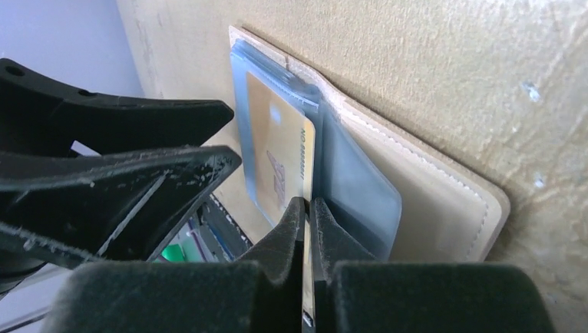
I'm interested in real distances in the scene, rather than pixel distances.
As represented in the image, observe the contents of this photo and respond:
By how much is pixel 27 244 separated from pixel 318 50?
14.5cm

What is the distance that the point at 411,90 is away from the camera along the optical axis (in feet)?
0.303

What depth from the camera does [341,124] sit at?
117mm

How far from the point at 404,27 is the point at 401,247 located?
0.070 m

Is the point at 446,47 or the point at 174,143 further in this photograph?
the point at 174,143

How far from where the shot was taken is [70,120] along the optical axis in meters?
0.187

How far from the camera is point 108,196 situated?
0.506 ft

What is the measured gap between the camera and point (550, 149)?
0.065 m

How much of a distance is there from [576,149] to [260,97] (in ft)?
0.385

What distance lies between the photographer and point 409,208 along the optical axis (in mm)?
102

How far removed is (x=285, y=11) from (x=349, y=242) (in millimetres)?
98

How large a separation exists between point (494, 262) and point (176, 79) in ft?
1.143

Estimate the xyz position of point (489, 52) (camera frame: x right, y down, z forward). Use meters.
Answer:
(0.043, -0.025, 0.070)

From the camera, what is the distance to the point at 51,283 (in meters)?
0.895

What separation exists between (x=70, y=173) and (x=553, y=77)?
165mm

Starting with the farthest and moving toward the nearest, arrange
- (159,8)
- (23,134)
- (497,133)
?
(159,8)
(23,134)
(497,133)

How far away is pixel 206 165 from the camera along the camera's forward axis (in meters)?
0.162

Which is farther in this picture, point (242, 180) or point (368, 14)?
point (242, 180)

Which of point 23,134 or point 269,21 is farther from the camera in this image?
point 23,134

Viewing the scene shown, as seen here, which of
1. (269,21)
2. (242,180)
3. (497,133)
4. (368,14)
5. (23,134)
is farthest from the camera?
(242,180)

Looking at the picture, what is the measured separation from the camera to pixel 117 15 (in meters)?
0.636

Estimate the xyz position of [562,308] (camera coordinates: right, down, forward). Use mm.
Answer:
(62, 33, 73)

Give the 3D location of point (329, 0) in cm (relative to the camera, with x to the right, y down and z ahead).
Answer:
(1.2, -5.6, 11.1)
